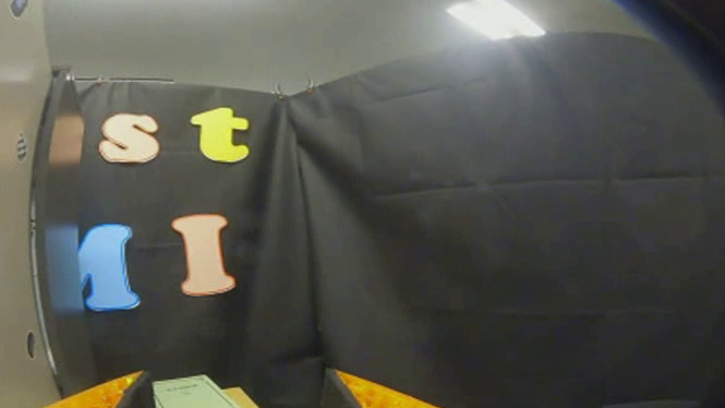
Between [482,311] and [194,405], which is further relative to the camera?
[482,311]

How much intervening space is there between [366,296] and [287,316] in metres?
0.265

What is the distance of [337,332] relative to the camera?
885mm

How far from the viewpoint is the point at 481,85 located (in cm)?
80.3

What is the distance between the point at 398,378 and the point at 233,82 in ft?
3.786

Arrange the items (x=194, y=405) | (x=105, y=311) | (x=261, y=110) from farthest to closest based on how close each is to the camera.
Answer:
(x=261, y=110)
(x=105, y=311)
(x=194, y=405)

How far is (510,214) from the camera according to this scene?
727mm

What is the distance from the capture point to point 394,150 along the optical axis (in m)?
0.901

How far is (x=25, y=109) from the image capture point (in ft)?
0.803

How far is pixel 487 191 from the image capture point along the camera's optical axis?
0.763 m

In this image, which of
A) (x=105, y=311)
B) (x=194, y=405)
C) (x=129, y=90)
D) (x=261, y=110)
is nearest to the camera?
(x=194, y=405)

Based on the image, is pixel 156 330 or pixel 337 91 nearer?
pixel 156 330

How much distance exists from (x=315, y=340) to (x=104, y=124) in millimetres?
938

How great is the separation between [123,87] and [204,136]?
313 mm

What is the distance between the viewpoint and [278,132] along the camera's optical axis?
1145 millimetres

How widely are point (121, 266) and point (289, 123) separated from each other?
73.2cm

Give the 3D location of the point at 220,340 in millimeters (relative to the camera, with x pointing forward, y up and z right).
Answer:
(883, -435, -386)

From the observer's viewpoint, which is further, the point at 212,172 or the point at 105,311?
the point at 212,172

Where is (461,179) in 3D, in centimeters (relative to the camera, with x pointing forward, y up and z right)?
(79.8, 7.1, 22.8)

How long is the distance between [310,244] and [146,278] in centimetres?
46.7

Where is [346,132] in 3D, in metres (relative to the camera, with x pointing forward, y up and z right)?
(0.997, 0.225, -0.034)

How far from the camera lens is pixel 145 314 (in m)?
0.774

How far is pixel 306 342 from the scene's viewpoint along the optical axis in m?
0.957
